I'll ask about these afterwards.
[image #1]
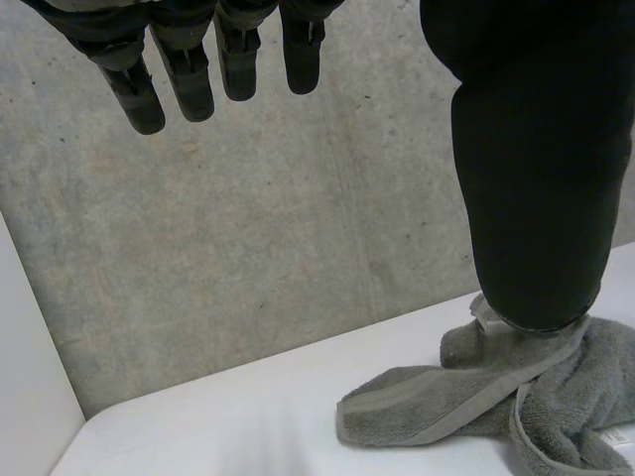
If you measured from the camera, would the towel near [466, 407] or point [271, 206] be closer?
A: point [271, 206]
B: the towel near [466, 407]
B

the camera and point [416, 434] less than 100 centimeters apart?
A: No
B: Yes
B

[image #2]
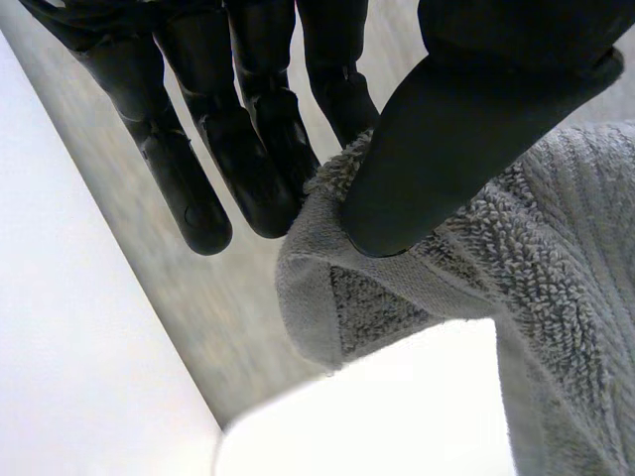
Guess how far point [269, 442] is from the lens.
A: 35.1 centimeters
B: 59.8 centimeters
B

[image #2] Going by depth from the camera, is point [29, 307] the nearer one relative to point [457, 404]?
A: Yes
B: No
A

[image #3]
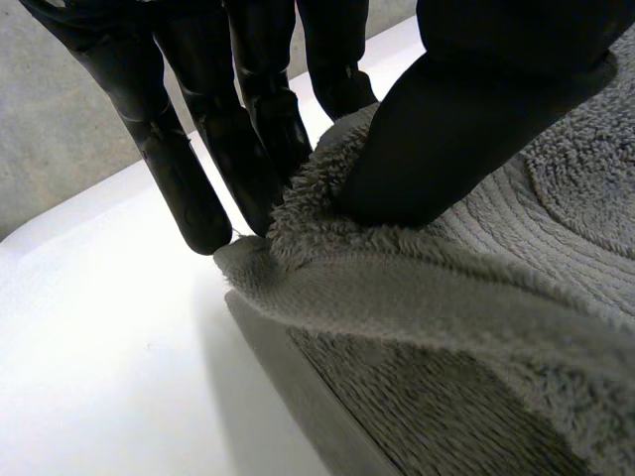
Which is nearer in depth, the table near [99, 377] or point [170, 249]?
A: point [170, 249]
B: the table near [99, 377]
B

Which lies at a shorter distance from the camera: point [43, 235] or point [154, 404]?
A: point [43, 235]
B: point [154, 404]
B

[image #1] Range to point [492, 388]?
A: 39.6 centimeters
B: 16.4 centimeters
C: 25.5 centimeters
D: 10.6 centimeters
A

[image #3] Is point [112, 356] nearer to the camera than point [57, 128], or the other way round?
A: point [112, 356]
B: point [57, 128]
A

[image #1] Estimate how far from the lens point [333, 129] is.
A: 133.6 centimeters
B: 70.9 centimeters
B

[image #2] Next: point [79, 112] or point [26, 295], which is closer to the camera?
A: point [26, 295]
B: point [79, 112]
A

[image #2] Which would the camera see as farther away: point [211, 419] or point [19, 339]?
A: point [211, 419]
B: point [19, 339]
A

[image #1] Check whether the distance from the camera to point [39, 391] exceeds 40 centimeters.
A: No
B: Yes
B

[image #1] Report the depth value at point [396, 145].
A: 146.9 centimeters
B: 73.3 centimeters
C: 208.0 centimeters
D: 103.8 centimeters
B

